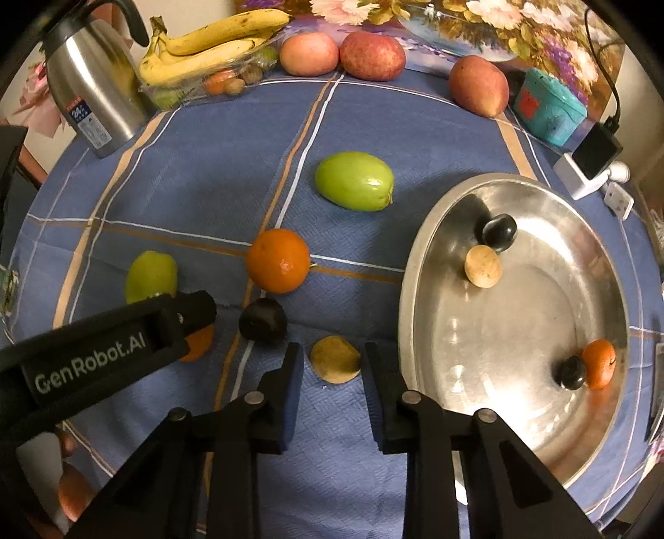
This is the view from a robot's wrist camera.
Operator: Estimate depth: the point at <293, 409>. In centimetres, please.
Robot: That's 8.3 centimeters.
Operator: Relative to the camera, is the point at <158, 407> nearer than the point at <399, 416>?
Robot: no
Operator: Along the viewing direction, how far away is the point at <173, 238>? In centimetres, please.
Robot: It's roughly 16.4 centimeters from the lens.
